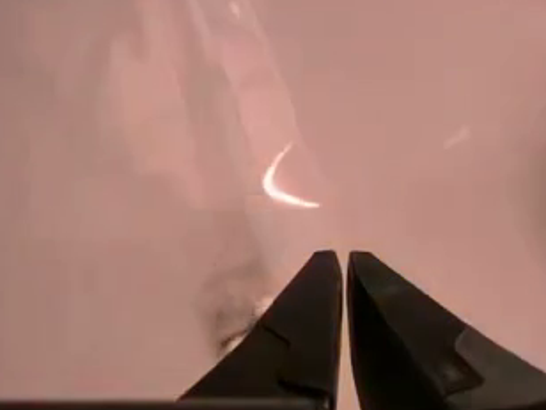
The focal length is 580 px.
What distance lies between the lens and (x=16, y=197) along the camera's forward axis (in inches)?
14.93

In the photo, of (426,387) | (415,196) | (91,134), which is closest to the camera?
(426,387)

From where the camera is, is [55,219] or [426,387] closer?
[426,387]

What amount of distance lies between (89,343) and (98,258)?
1.92 inches

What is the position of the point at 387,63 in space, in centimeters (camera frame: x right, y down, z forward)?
(6.4, -8.0, 32.0)

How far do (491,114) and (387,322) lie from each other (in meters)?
0.233

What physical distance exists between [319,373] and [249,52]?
0.323 m

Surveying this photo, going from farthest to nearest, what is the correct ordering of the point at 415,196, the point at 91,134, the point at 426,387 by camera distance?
the point at 91,134 → the point at 415,196 → the point at 426,387

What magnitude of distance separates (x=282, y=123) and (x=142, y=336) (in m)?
0.135

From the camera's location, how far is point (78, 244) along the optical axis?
0.338 meters

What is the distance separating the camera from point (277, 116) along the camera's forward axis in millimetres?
329

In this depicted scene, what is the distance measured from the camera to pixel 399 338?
72mm

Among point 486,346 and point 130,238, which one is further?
point 130,238

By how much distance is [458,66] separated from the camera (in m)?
0.302

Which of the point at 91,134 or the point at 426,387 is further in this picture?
the point at 91,134

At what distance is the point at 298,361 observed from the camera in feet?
0.217

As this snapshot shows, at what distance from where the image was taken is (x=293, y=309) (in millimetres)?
80

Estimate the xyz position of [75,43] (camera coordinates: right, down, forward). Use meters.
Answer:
(-0.150, -0.123, 0.443)

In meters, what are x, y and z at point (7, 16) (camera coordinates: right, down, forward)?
(-0.226, -0.161, 0.498)

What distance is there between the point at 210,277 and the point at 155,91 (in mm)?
149

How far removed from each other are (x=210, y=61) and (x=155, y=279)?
151mm

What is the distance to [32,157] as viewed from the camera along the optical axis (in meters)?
0.394

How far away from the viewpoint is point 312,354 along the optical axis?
6.8 centimetres
